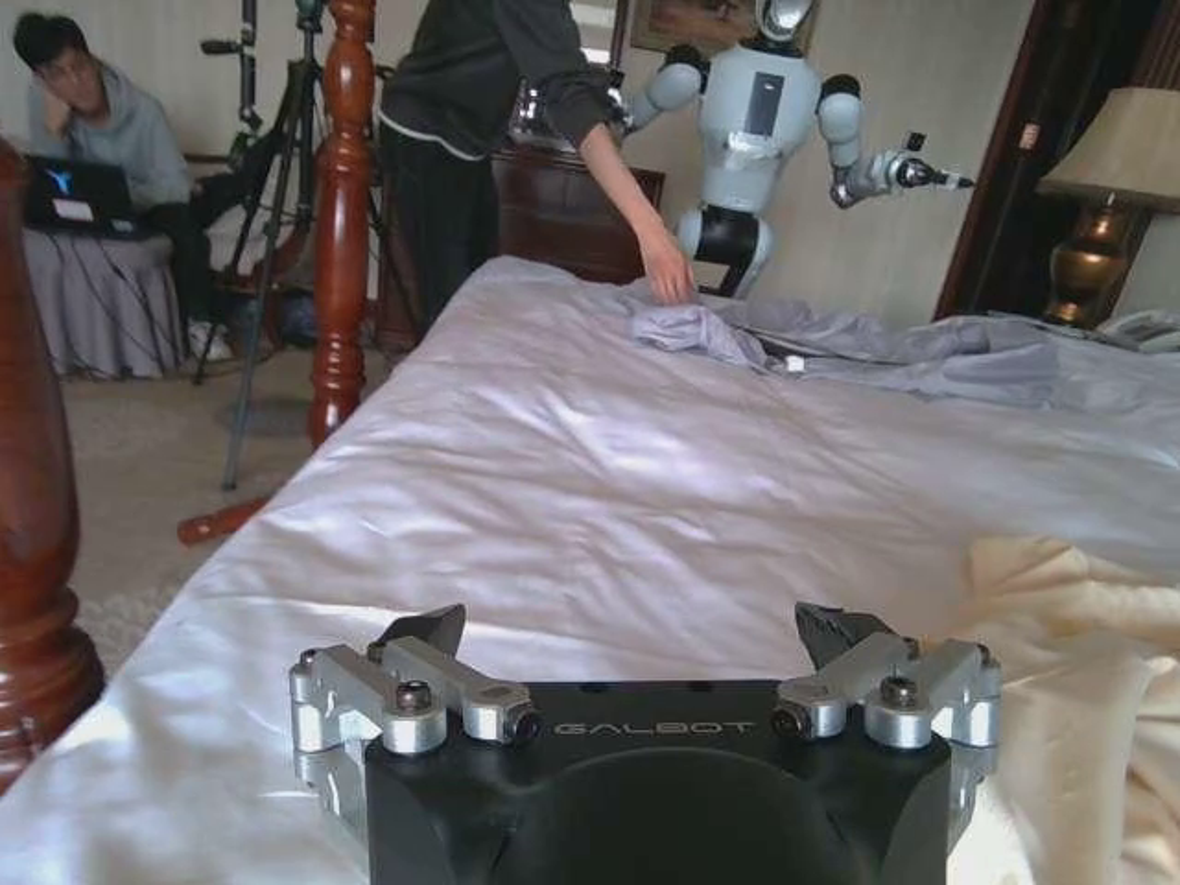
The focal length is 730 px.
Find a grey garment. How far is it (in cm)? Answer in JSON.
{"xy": [104, 294], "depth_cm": 228.3}
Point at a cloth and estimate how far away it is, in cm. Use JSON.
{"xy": [1083, 830], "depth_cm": 26.4}
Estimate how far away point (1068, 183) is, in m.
2.286
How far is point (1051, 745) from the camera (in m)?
0.301
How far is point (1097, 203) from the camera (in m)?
2.344
